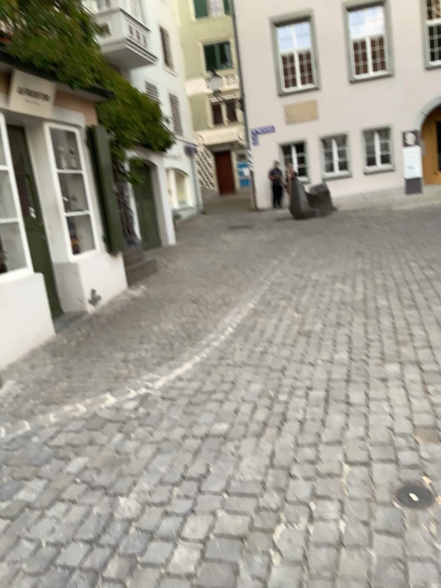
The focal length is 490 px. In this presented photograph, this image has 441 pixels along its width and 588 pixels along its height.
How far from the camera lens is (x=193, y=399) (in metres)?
3.38

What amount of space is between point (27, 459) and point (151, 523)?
41.5 inches

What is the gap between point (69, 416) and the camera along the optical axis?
334 cm

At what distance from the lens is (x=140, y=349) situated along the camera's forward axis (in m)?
4.59

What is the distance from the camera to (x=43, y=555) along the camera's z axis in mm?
2068

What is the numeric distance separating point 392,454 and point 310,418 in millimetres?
570

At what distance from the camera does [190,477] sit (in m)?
2.48

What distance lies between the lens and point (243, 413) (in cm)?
309

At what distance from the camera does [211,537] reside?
2057 millimetres

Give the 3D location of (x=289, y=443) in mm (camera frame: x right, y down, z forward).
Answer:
(370, 822, 2668)

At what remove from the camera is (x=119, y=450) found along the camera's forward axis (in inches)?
111

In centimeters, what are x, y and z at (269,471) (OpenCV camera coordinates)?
(24, 89, 245)

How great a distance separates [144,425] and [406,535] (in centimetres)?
168

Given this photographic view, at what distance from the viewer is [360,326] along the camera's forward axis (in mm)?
4453

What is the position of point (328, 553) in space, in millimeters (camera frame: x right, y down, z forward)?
(416, 1015, 1903)

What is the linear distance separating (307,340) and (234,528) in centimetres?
237

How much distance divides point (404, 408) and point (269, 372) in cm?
108
